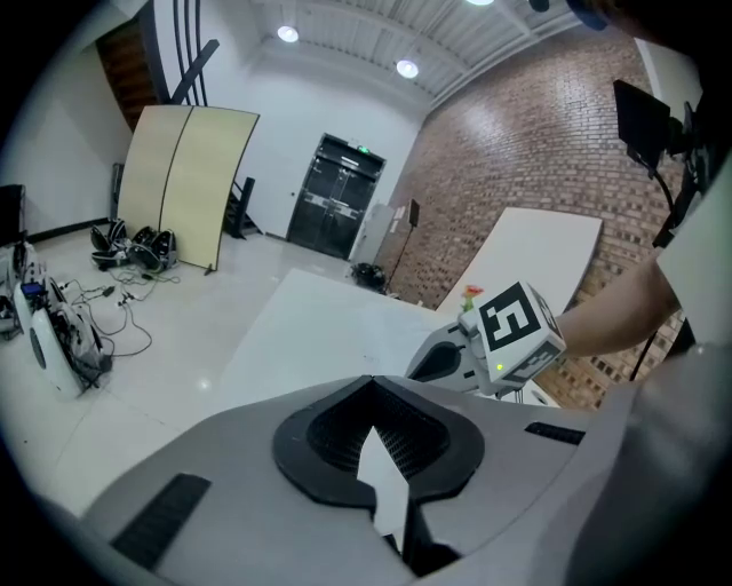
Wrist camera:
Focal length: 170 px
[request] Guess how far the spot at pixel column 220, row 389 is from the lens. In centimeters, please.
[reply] 13.6 centimeters.
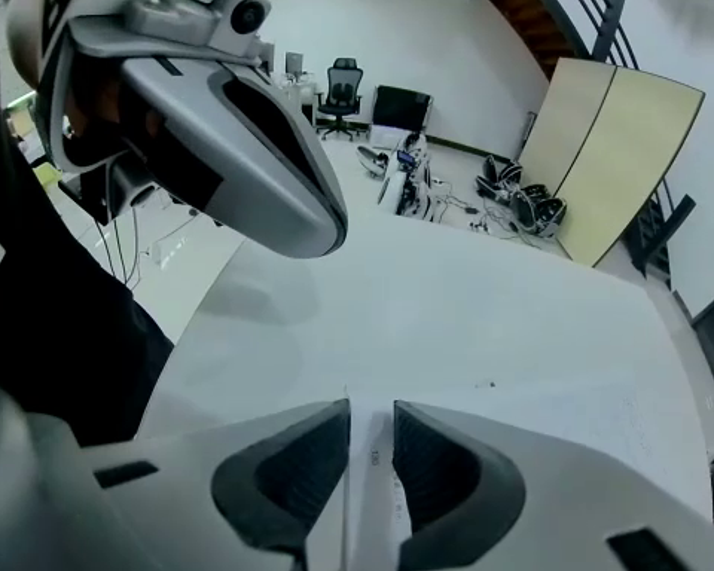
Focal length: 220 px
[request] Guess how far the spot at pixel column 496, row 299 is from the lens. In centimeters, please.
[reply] 17.8 centimeters.
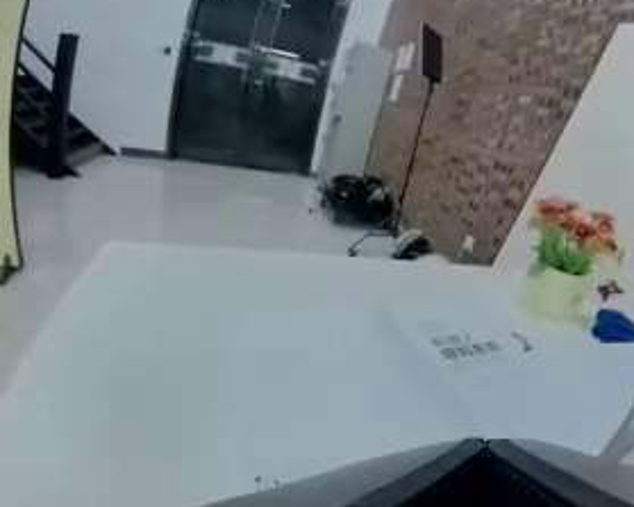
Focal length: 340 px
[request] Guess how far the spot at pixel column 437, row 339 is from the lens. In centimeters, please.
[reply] 36.9 centimeters.
